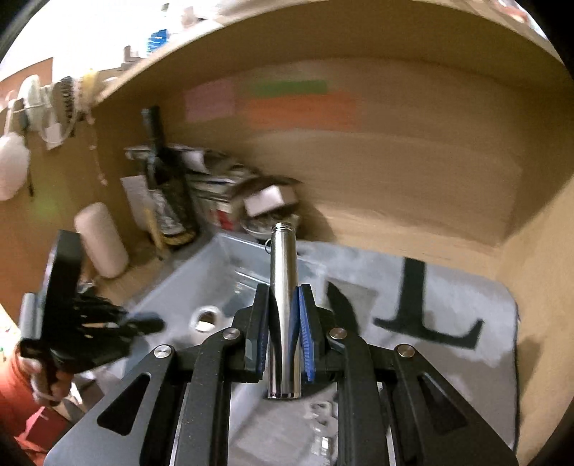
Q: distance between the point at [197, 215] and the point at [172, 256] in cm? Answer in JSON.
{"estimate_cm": 9.0}
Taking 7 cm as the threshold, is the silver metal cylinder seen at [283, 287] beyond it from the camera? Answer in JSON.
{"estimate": true}
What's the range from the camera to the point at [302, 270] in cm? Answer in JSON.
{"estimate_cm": 26.3}
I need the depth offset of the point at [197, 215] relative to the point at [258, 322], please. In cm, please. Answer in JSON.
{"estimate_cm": 31.0}
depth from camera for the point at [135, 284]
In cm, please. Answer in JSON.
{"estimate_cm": 35.8}
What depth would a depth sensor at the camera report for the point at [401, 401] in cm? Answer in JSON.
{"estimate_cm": 4.7}
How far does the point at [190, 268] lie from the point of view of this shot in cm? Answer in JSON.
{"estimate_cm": 27.2}
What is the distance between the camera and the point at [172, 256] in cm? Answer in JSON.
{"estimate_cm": 36.9}
